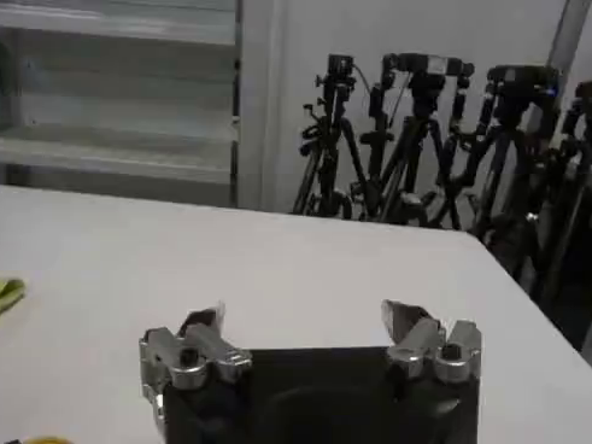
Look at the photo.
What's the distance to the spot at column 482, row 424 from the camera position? 30 cm
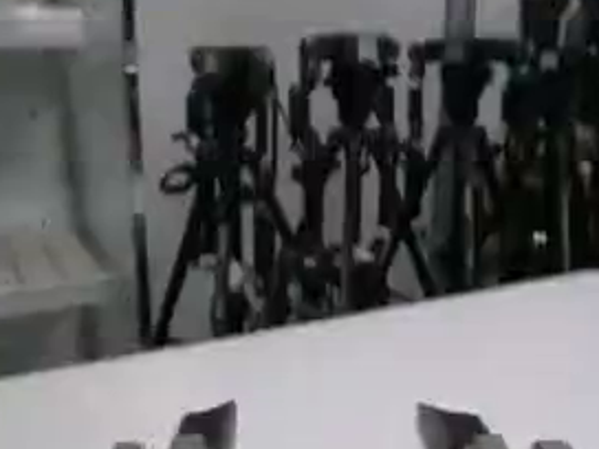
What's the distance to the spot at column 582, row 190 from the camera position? 157 cm
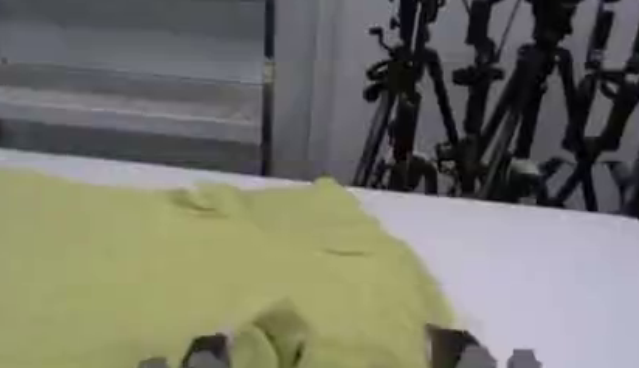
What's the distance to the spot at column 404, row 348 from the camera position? 30 cm
